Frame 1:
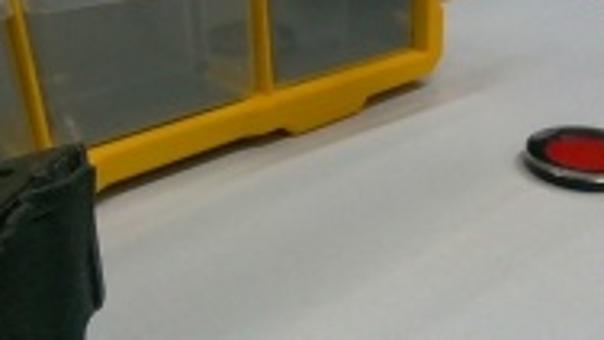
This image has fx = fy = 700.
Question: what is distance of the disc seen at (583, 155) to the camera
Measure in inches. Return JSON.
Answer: {"estimate_in": 13.5}

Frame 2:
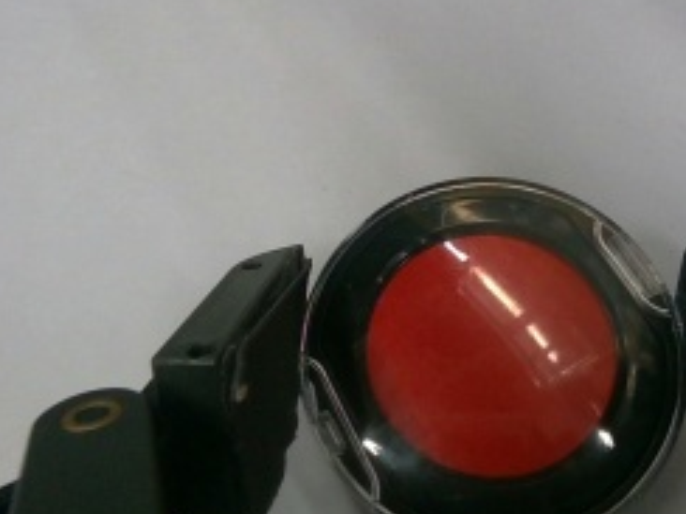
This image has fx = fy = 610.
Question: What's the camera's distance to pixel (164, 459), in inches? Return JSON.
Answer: {"estimate_in": 2.6}

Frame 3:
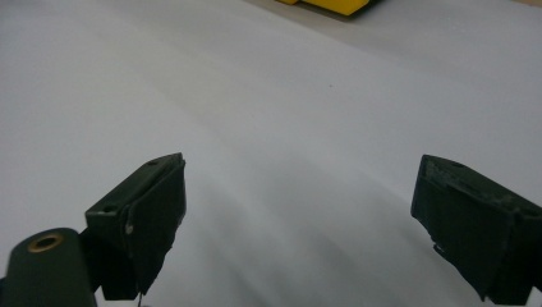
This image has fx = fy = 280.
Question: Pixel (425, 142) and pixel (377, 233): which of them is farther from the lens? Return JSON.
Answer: {"estimate": "pixel (425, 142)"}

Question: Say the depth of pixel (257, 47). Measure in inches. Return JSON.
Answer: {"estimate_in": 9.4}

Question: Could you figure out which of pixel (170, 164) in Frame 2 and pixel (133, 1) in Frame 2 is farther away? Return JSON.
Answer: {"estimate": "pixel (133, 1) in Frame 2"}

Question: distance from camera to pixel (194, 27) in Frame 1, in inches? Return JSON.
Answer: {"estimate_in": 13.7}

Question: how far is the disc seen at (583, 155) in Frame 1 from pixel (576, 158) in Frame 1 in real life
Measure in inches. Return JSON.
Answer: {"estimate_in": 0.3}

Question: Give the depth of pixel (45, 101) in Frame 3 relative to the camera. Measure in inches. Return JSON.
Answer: {"estimate_in": 7.8}

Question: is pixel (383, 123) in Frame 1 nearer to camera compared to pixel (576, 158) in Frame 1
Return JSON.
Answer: {"estimate": false}

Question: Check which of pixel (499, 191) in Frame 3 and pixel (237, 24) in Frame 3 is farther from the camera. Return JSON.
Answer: {"estimate": "pixel (237, 24) in Frame 3"}

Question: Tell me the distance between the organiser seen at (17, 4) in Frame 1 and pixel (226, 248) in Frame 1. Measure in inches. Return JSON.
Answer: {"estimate_in": 5.1}

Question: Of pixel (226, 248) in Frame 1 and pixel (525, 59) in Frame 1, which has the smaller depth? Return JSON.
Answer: {"estimate": "pixel (226, 248) in Frame 1"}

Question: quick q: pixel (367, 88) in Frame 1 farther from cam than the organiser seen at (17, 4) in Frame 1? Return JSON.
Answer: {"estimate": true}

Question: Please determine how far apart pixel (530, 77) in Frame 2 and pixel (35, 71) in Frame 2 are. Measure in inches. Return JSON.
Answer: {"estimate_in": 4.7}

